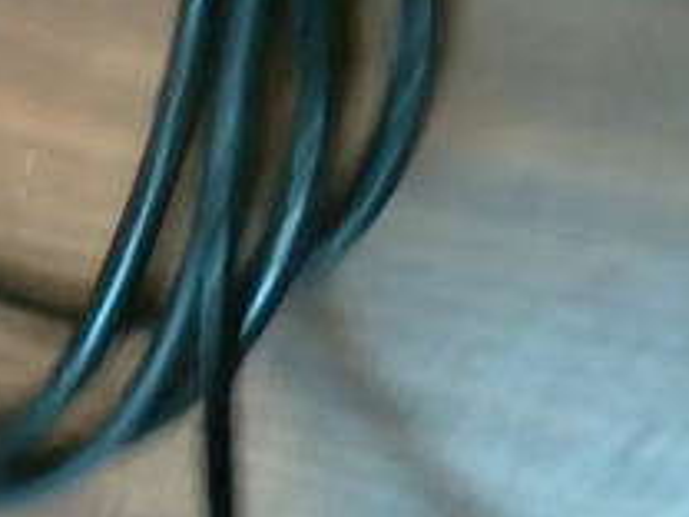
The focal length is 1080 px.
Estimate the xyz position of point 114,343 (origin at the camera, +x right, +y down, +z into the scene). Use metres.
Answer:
(-0.031, 0.011, 0.146)

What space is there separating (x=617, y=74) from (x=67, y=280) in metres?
0.078

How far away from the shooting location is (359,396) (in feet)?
0.443

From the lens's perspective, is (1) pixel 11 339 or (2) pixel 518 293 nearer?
(2) pixel 518 293

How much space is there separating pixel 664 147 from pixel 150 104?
0.194 feet

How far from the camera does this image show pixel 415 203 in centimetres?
12.0

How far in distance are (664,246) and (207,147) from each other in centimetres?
5.3

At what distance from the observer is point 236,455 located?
0.148 metres

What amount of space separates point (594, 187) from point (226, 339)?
0.168ft

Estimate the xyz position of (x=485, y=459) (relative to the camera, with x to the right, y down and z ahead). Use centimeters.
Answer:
(1.8, 2.5, 13.2)

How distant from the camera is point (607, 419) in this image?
0.123m

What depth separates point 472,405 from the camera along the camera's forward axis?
0.129 meters

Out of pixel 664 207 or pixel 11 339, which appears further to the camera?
pixel 11 339

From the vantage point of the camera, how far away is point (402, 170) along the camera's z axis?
11.9 cm

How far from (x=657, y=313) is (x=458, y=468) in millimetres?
34

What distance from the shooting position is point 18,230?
145mm

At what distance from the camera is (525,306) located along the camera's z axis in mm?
121

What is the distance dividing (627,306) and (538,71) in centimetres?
2.8

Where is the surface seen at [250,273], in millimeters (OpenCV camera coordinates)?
(-11, 2, 131)

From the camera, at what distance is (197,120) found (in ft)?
0.415
